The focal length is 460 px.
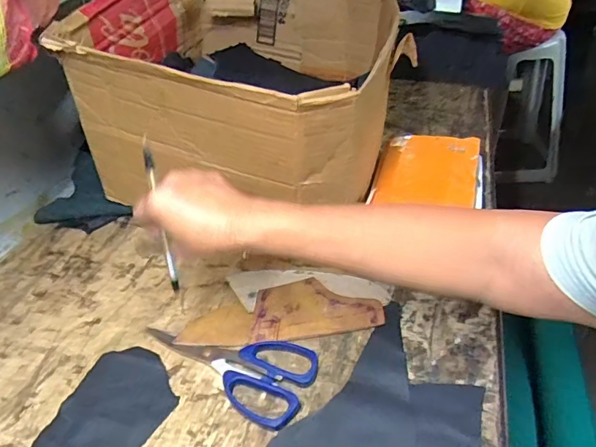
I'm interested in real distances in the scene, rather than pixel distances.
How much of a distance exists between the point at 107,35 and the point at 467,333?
56.3cm

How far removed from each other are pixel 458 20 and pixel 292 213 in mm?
770

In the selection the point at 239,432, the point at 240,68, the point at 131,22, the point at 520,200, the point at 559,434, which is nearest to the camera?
the point at 239,432

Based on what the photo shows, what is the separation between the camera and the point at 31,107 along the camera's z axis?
0.661 metres

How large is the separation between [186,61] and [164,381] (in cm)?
55.0

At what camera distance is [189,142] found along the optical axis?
0.515 meters

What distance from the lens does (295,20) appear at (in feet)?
2.542

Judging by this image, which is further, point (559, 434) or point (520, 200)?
point (520, 200)

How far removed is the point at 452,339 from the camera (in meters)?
0.473

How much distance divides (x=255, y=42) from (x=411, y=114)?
313 mm

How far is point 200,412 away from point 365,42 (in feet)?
1.957

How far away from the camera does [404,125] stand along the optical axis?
0.826 m

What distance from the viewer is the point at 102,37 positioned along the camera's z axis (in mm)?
587

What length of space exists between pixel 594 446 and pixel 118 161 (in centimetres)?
119.2

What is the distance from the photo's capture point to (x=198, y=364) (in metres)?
0.476

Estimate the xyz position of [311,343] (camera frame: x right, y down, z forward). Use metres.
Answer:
(0.014, 0.122, 0.482)

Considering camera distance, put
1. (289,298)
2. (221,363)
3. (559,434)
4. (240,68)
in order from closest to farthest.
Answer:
(221,363)
(289,298)
(240,68)
(559,434)

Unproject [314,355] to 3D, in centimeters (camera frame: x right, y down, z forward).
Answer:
(1.7, 12.9, 46.4)

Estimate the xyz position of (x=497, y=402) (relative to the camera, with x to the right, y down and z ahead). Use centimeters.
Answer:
(18.1, 16.1, 42.0)

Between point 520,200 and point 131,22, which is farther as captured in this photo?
point 520,200

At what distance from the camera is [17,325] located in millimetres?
536

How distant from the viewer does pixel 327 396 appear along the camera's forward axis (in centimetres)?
43.9

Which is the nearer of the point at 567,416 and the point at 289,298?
the point at 289,298
